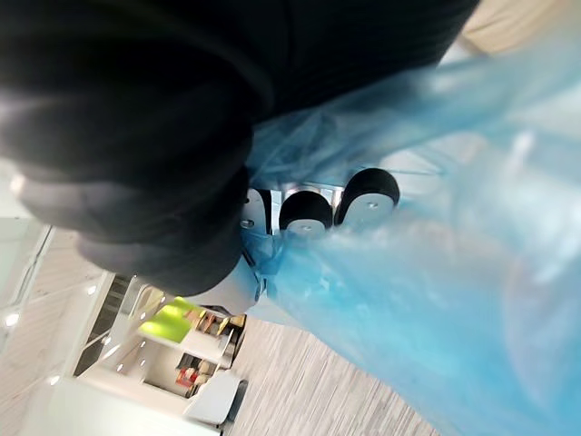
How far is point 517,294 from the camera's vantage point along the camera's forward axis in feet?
0.31

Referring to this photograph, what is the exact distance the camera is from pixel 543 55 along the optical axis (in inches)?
3.45

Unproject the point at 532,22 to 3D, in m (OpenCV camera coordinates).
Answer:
(0.449, -0.370, 0.471)

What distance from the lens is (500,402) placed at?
0.09 meters

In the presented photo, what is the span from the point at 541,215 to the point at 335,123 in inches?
3.19

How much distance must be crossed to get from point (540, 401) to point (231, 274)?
4.28 inches

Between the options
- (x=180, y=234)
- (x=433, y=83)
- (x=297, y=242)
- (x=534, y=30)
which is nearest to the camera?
(x=180, y=234)

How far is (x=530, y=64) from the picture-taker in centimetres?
8.7

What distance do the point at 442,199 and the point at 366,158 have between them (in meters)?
0.04

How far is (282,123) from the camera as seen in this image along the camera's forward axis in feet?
0.25

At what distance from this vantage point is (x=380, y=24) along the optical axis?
4.4 centimetres

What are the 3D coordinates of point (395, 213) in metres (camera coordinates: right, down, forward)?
(0.042, -0.006, 0.101)

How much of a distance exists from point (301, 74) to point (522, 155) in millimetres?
91

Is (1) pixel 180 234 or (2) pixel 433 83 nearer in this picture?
(1) pixel 180 234

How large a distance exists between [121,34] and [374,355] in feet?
0.41

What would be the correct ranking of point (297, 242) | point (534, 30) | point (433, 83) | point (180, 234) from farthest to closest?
point (534, 30)
point (297, 242)
point (433, 83)
point (180, 234)

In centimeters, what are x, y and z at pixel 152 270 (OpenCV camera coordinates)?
(-3.0, 1.0, 6.4)

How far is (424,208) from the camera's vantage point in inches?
4.00

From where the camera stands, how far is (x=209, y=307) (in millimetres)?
99

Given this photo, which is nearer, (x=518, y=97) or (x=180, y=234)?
(x=180, y=234)

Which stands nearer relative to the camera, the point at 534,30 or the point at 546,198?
the point at 546,198

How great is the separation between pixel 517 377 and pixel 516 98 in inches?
3.64

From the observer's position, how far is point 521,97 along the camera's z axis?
88 millimetres
